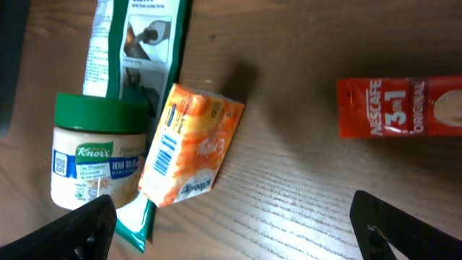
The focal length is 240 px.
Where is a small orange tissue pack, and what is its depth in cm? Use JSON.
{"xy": [201, 115], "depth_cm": 13.4}
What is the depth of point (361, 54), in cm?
13.3
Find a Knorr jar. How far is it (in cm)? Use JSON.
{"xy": [102, 123], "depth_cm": 16.2}
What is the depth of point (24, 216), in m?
0.38
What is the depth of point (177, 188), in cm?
14.7
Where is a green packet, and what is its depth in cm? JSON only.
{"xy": [137, 32], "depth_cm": 21.1}
